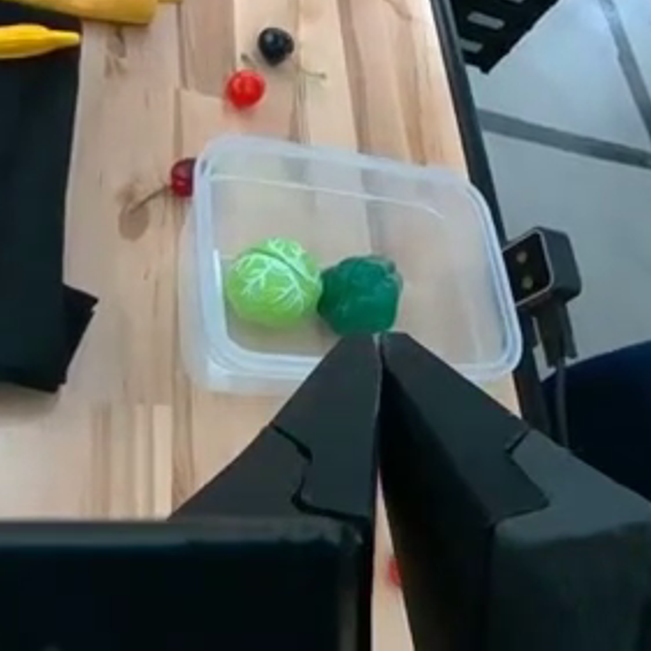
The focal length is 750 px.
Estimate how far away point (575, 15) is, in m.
2.447
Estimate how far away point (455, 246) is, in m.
0.438
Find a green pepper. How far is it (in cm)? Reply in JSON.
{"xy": [362, 290], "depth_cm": 40.8}
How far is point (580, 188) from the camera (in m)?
2.020
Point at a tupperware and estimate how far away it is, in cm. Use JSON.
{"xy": [466, 200], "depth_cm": 43.1}
